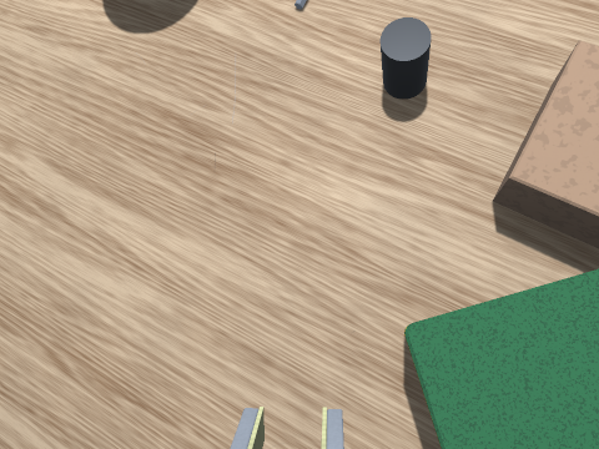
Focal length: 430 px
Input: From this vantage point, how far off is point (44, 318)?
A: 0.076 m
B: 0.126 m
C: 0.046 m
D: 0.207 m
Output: D: 0.207 m
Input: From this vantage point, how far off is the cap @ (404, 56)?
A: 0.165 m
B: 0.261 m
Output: A: 0.165 m
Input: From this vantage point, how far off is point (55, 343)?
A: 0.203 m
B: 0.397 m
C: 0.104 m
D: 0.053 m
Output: A: 0.203 m
